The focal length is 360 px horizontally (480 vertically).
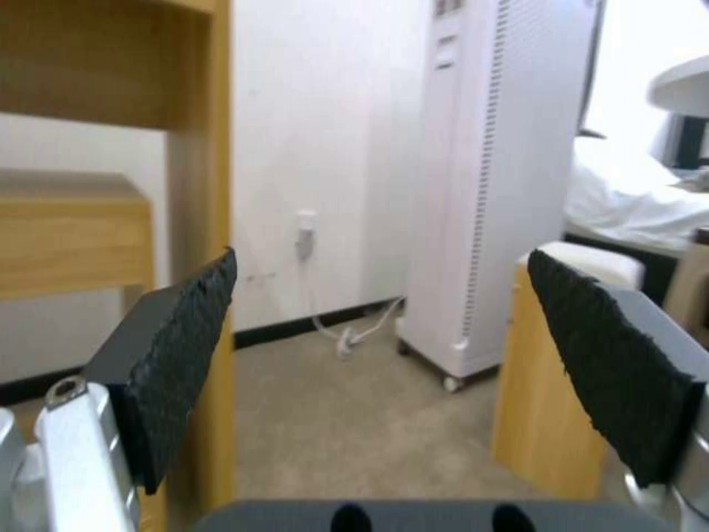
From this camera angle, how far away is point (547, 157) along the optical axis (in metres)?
1.22

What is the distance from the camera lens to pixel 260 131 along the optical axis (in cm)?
127.7

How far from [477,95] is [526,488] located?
0.80 metres

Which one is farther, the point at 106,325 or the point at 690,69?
the point at 106,325

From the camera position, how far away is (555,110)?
1189 millimetres

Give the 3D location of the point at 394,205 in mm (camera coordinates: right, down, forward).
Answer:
(192, -208, 1717)

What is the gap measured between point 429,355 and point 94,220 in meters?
1.05

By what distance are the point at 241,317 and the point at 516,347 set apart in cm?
95.6

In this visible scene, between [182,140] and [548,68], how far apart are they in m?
1.07

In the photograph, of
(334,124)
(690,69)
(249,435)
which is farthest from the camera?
(334,124)

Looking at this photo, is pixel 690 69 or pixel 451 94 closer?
pixel 690 69

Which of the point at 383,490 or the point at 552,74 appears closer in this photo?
the point at 383,490

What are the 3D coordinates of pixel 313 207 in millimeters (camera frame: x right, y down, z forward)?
(-163, -173, 1460)

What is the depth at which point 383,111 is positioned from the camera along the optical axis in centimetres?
157.6

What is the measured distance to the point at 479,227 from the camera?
1092mm

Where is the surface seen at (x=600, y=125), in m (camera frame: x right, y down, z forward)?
(1.936, -0.812, 2.798)

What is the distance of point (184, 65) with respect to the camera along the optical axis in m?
0.61

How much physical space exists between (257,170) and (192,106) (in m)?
0.72

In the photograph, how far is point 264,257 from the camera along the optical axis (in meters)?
1.38

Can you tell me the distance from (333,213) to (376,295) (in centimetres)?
40.7

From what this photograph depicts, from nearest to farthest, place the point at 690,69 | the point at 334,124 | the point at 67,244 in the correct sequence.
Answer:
1. the point at 67,244
2. the point at 690,69
3. the point at 334,124

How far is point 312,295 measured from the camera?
1.54 m

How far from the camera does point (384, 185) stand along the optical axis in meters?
1.66
